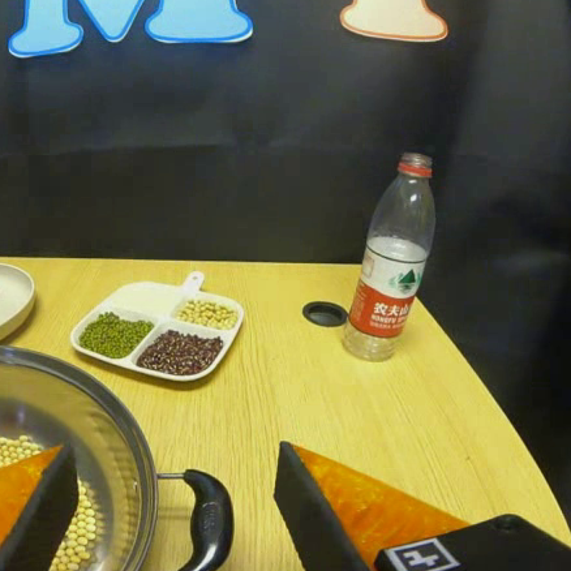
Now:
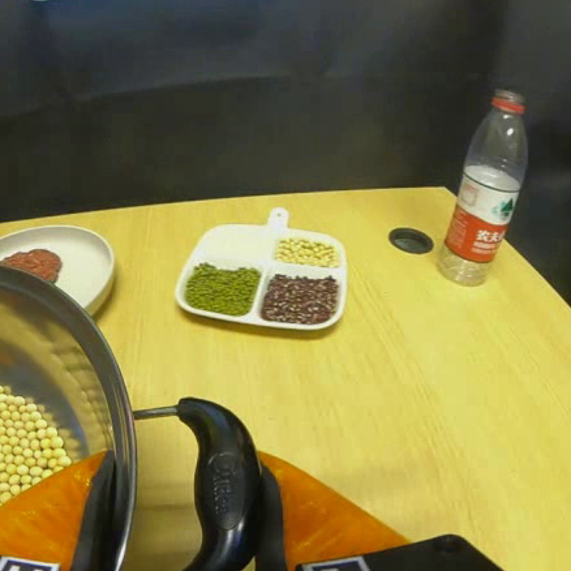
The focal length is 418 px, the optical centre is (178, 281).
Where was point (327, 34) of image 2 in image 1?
[275, 106]
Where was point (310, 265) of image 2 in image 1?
[205, 325]
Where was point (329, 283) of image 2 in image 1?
[215, 343]
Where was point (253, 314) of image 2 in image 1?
[130, 360]
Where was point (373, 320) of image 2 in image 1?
[248, 380]
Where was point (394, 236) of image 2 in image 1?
[309, 309]
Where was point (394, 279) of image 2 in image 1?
[288, 347]
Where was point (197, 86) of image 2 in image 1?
[146, 151]
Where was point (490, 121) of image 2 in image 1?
[396, 189]
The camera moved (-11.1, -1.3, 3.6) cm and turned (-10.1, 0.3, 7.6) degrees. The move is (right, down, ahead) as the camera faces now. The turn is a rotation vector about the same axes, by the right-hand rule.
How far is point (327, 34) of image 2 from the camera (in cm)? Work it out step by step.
Same point in image 1: (275, 106)
Lens distortion: too large to triangulate
Depth by eye: about 45.3 cm
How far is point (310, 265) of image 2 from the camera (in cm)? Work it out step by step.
Same point in image 1: (205, 325)
Lens distortion: too large to triangulate
Depth by eye: about 43.1 cm
